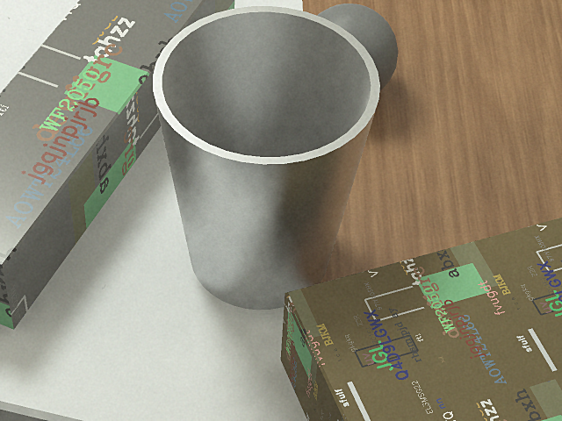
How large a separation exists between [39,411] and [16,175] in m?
0.08

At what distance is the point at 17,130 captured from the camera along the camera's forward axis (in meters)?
0.50

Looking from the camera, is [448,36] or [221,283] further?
[448,36]

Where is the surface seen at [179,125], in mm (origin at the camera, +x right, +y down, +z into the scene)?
(-32, -26, 432)

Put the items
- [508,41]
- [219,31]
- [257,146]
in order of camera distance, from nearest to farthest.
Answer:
[219,31]
[257,146]
[508,41]

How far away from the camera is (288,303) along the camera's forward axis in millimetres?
452

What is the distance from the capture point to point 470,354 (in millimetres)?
439

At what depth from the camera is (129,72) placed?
524 millimetres

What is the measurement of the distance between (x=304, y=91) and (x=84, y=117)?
83 millimetres

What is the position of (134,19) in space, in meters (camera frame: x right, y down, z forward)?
(-0.058, -0.075, 0.543)

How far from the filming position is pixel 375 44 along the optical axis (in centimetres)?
54.1

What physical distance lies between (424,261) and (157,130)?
14.2cm

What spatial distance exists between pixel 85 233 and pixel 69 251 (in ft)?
0.04

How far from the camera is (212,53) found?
47.3 cm

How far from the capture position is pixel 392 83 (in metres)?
0.58

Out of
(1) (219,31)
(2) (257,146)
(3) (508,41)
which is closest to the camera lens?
(1) (219,31)

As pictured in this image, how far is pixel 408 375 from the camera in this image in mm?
433

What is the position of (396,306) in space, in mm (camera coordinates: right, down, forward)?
(38, 31, 450)

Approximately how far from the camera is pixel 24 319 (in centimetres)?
49.1

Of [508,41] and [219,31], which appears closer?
[219,31]

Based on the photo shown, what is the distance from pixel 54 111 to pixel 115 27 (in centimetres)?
5.1

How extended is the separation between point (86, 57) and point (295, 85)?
91 millimetres
